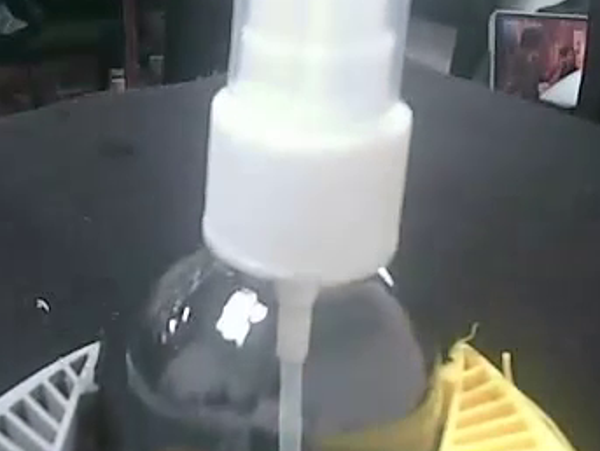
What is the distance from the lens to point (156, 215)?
315mm

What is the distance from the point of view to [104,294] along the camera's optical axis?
263 mm

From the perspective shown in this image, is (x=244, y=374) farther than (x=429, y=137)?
No

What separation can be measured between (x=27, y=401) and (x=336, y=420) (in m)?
0.041

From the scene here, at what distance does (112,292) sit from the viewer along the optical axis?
0.869 ft

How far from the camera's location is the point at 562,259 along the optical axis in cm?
32.0

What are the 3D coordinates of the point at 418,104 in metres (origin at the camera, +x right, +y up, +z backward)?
(0.066, 0.068, -0.457)

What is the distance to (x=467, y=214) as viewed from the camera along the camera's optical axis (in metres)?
0.345

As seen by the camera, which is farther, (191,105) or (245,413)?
(191,105)

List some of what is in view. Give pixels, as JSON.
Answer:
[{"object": "capped bottle", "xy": [228, 329]}]

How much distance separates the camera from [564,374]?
257 mm

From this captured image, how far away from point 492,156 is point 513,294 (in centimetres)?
12.2

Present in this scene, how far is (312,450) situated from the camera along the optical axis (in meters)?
0.099

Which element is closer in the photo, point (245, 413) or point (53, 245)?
point (245, 413)

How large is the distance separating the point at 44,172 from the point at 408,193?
0.160m

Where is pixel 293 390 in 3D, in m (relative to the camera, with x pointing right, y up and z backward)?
(-0.001, -0.020, -0.098)

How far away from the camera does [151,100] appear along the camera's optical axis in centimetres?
42.4
